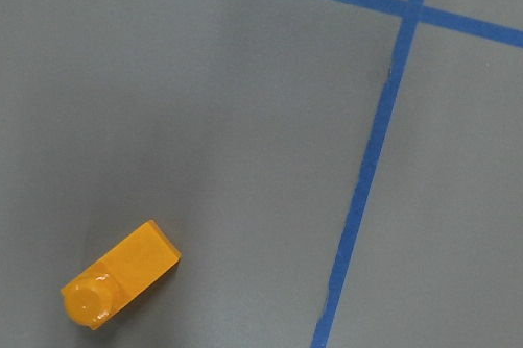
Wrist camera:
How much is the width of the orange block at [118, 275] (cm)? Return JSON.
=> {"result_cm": 3.1}
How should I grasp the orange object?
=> Turn the gripper to match its diagonal angle and close on its two long sides.
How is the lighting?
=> Dim but fairly even
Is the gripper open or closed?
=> The gripper can't be seen in this photo, so there's no way to tell.
